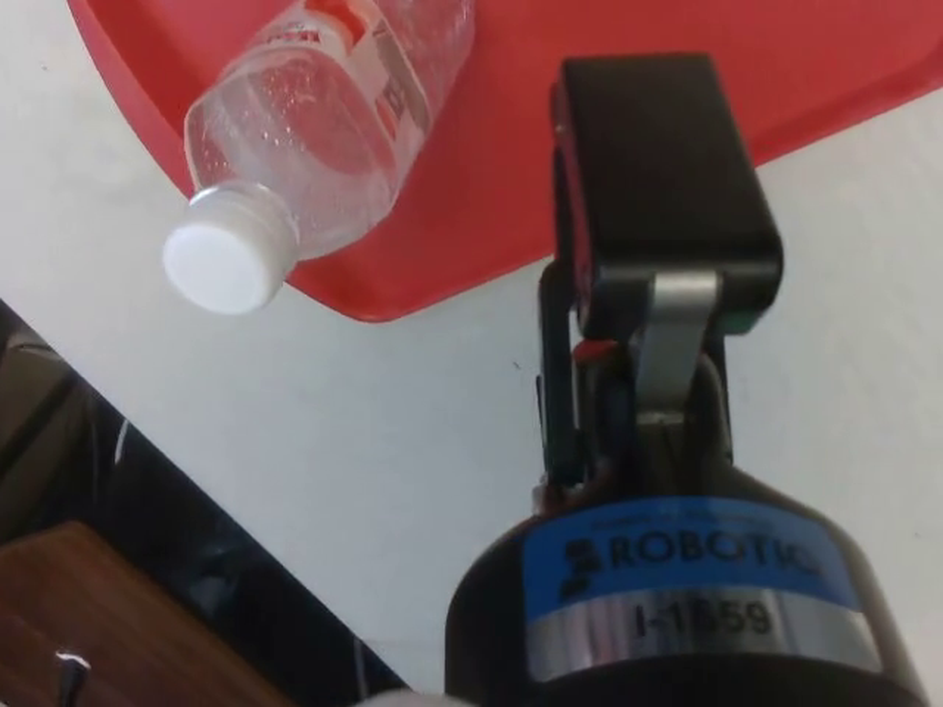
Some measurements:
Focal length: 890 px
Input: Which of the bottle at (305, 139) or the cap at (230, 254) sits with a smaller gap to the image's lower border?
(A) the cap (B) the bottle
Output: (A) the cap
Input: To centre the cap at (230, 254) in a zoomed-in view, which direction should the image itself be dragged, left or right?
(A) left (B) right
Output: (B) right
Input: Rotating the image by a half turn, which half holds the red tray at (811, 67), left or right?
(A) left (B) right
Output: (A) left
Input: If the goal is to get the bottle at (305, 139) nearer the photo's vertical midline, should I tap its right or left side?
(A) left (B) right
Output: (A) left
Input: A graduated filter darkens the photo progressively toward its top edge. Which of the cap at (230, 254) or the bottle at (305, 139) gets darkened more?
(A) the bottle (B) the cap
Output: (A) the bottle
